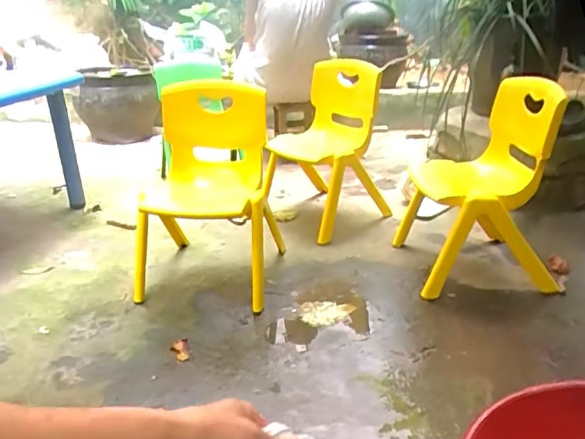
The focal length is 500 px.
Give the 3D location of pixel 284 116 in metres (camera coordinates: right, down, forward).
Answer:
(-0.034, -0.437, 2.128)

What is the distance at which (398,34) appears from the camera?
8.694 ft

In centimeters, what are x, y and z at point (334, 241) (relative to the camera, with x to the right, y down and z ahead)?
(13.8, 7.2, 163.5)

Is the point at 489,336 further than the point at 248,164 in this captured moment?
No

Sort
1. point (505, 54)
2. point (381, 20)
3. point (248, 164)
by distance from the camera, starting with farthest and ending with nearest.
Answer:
point (381, 20) → point (505, 54) → point (248, 164)

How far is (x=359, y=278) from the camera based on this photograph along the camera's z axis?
136.3 centimetres

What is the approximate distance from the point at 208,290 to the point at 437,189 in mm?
687

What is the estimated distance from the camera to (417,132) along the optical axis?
2.214 meters

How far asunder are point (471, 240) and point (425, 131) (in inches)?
33.59

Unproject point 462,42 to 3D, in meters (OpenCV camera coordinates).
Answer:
(0.643, -0.670, 1.891)

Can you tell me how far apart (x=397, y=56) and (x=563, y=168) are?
115.5 cm

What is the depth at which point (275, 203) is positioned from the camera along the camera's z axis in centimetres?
189.7

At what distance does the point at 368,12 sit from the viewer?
7.750ft

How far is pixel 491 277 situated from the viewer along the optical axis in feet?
4.462

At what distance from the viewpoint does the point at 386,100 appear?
7.738 ft

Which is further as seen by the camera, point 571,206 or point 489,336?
point 571,206

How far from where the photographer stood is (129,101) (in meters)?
2.423

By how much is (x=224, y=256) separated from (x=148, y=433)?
1.153 m

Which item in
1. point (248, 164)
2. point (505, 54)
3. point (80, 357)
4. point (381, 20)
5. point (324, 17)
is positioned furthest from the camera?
point (381, 20)

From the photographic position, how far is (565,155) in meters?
1.569

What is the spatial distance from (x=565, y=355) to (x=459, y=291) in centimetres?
28.6

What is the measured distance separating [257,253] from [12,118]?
1.957 m

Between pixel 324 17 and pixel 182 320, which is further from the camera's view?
pixel 324 17
